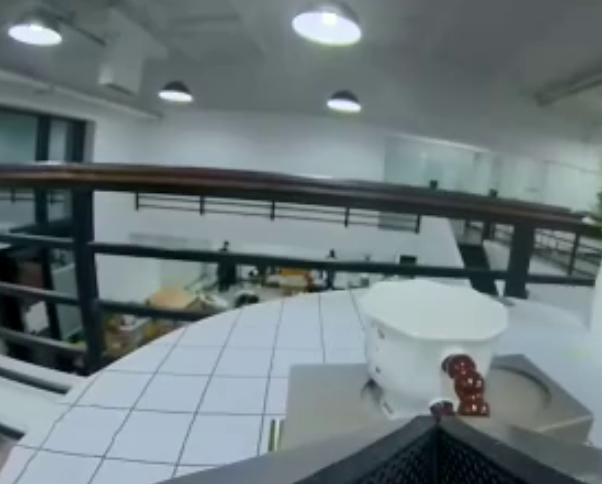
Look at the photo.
> How far back is point column 389, row 40 relative to point column 262, row 427, as seen by the camera? Reply in plain English.
Roughly 12.1 feet.
> How far back is point column 229, row 86 relative to point column 247, row 181, as seen by the camera? Reply in plain English.
Roughly 13.6 feet.
> How far back is point column 238, row 16 relative to point column 216, row 425, as seen by the camera? Reply in plain English.
Roughly 12.1 feet.
> What's the depth of point column 148, row 102 in this frame? Reply in plain English.
Roughly 17.3 feet from the viewpoint.
> Any idea how far point column 389, row 40 is from point column 216, row 425? Reply in plain English.
My estimate is 15.7 feet.
> What's the spatial distance between point column 247, row 181 and point column 238, row 16? Reply in plain English.
~13.6 feet
